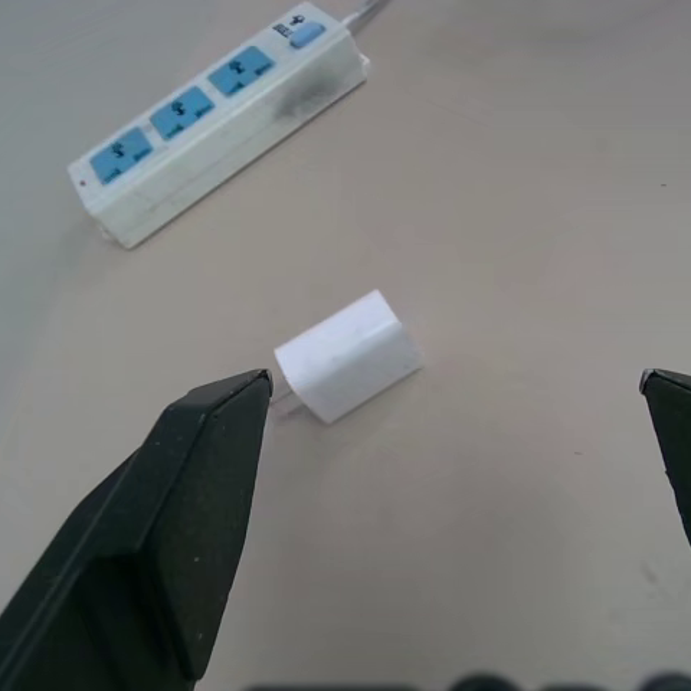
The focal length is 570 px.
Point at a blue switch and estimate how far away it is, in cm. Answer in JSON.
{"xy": [313, 29], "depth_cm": 29.4}
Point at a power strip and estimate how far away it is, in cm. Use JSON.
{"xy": [163, 161], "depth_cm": 27.9}
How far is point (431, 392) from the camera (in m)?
0.21
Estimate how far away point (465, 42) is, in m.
0.30
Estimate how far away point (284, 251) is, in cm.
26.0
